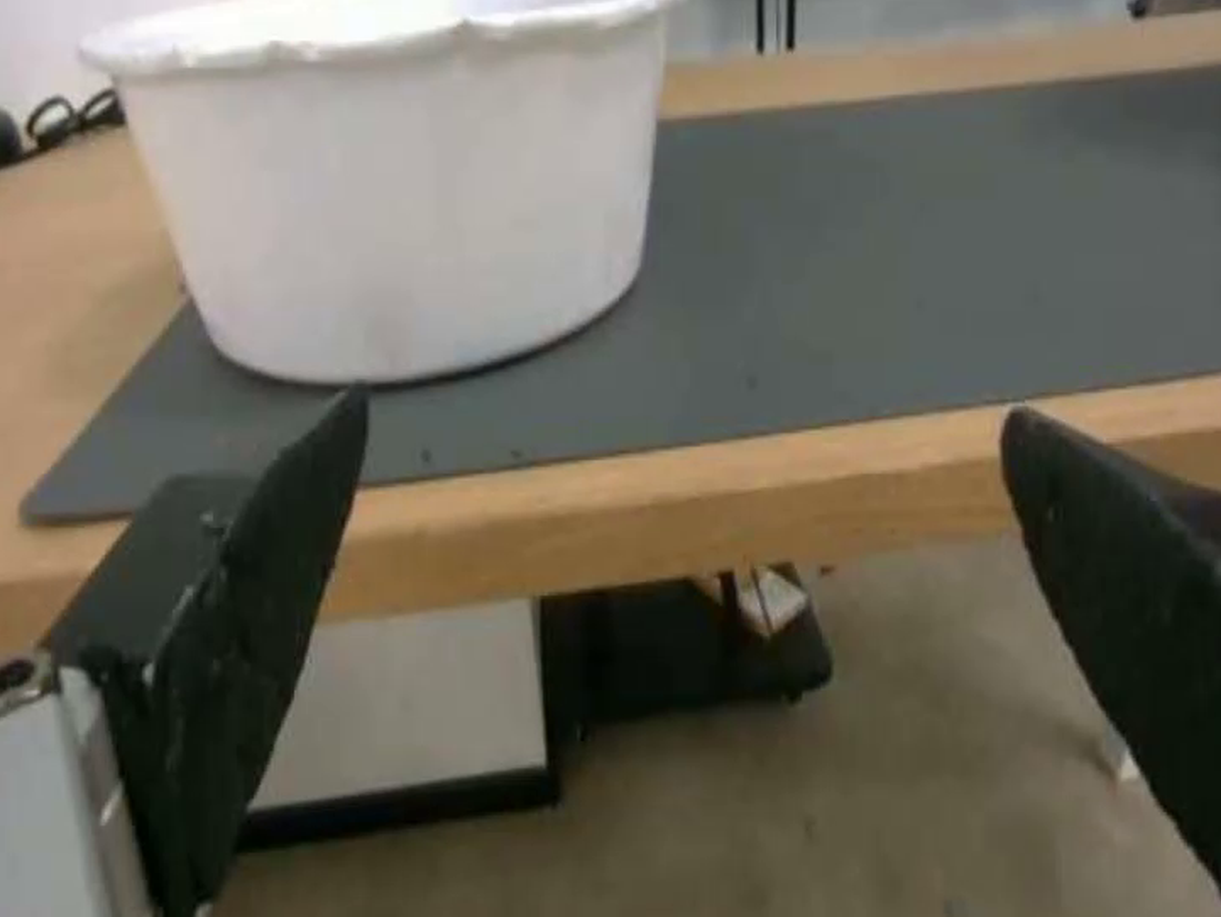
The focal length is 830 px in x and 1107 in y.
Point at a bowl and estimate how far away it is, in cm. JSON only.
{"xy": [399, 164], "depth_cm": 25.8}
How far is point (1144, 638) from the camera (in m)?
0.092
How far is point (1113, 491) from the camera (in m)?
0.097
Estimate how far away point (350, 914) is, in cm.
108.7
